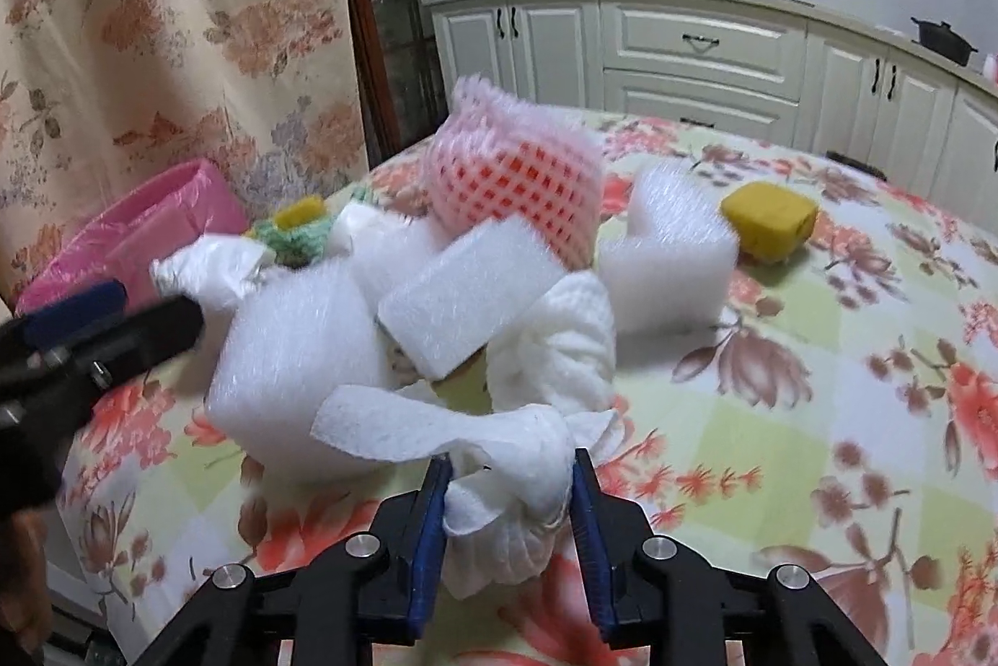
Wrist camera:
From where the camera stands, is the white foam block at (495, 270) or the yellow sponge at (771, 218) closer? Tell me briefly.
The white foam block is nearer the lens.

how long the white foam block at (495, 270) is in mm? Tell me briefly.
I make the white foam block at (495, 270) about 57 millimeters.

